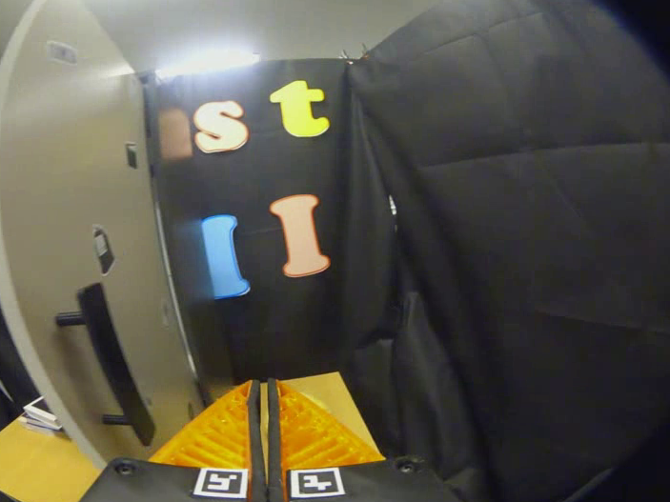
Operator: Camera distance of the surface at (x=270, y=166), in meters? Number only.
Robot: 0.997
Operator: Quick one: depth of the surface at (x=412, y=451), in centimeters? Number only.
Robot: 85.3
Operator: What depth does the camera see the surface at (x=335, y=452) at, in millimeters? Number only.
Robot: 76
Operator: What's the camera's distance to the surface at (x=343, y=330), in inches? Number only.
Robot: 43.9
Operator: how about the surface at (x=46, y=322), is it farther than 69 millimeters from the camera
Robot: Yes.
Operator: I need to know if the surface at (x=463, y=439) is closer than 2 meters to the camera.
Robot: Yes.
